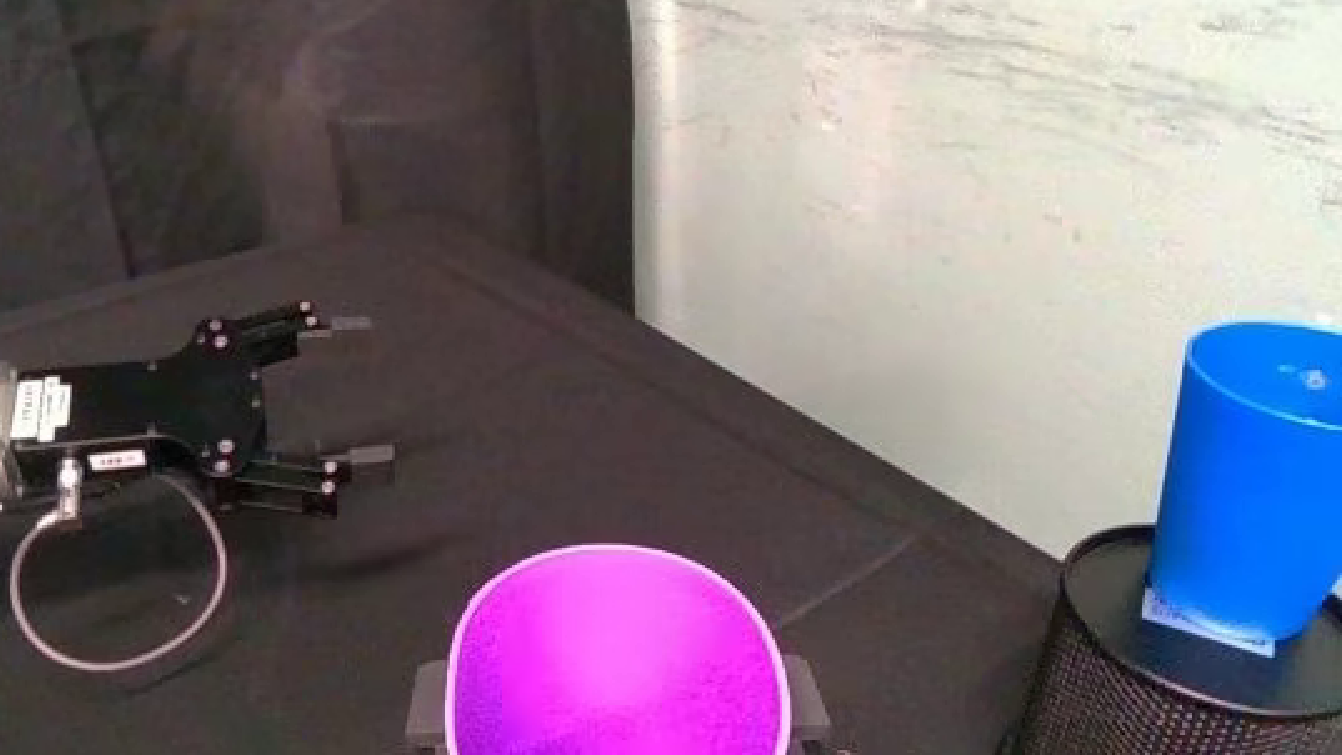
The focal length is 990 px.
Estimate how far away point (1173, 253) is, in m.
0.64
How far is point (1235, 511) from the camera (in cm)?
27.6
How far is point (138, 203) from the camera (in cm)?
79.6
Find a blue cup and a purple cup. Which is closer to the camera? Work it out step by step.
Blue cup: pixel (1250, 506), depth ~ 27.3 cm
Purple cup: pixel (618, 716), depth ~ 17.1 cm
Comparison: 17.1 < 27.3
Answer: purple cup
